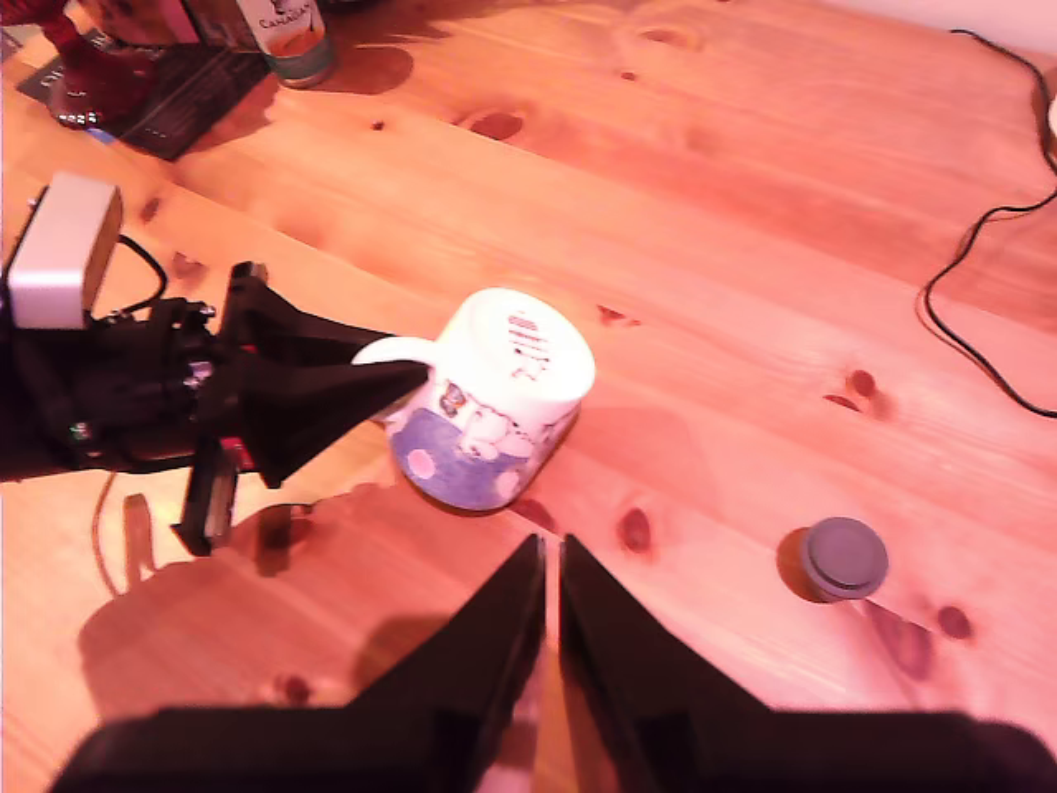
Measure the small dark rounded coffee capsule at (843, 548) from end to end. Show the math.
True size: about 3.6 cm
Opposite edges: (841, 517), (847, 599)
Apparent size = sqrt((847 - 841)^2 + (599 - 517)^2) = 82 px
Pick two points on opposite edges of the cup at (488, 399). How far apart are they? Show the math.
True size: about 10.6 cm
Opposite edges: (392, 446), (590, 351)
Apparent size = sqrt((590 - 392)^2 + (446 - 351)^2) = 220 px
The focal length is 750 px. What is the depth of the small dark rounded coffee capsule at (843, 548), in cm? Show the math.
Depth = focal length * true size / apparent size = 750 * 3.6 / 82 = 32.9 cm
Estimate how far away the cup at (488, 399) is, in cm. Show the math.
Depth = focal length * true size / apparent size = 750 * 10.6 / 220 = 36.1 cm
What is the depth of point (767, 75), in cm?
53.6
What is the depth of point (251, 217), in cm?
53.4
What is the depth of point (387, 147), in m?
0.552
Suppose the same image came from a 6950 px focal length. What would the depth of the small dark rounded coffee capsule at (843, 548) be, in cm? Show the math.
Depth = focal length * true size / apparent size = 6950 * 3.6 / 82 = 305.1 cm
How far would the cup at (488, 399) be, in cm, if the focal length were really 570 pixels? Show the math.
Depth = focal length * true size / apparent size = 570 * 10.6 / 220 = 27.5 cm
